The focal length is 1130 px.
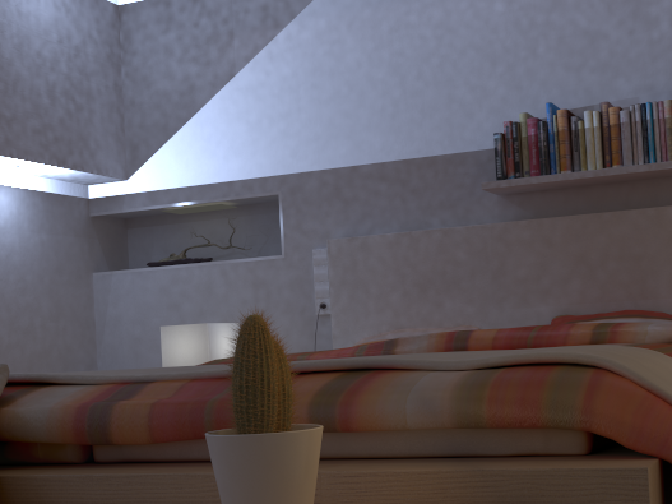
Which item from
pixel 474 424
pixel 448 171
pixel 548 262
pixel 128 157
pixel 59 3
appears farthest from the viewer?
pixel 128 157

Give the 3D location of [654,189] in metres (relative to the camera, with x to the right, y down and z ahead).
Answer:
(1.24, -0.24, 4.38)

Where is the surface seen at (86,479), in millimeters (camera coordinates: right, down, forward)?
(-386, 351, 1746)

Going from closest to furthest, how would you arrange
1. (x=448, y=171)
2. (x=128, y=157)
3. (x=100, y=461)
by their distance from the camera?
(x=100, y=461) → (x=448, y=171) → (x=128, y=157)

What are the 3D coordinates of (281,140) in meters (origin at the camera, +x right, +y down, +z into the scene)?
(-0.24, -0.49, 5.06)

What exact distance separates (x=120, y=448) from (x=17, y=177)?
133 inches

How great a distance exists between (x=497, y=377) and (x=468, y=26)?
3.31m

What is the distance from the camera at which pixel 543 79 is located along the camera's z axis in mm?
4583

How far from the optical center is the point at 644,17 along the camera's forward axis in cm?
443

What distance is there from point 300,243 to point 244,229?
55 cm

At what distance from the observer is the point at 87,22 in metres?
5.22

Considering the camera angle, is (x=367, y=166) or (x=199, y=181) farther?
(x=199, y=181)

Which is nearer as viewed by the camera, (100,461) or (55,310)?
(100,461)

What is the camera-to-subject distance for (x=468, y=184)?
4690 mm

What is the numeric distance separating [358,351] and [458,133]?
1414 mm

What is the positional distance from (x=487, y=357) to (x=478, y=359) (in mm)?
15

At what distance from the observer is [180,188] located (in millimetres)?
5268

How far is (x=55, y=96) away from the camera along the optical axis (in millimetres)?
4960

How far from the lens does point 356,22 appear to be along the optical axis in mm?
4944

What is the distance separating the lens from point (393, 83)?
4.86 m

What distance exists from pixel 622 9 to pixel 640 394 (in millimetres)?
3227

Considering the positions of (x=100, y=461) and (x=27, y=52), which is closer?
(x=100, y=461)

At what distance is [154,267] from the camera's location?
530cm
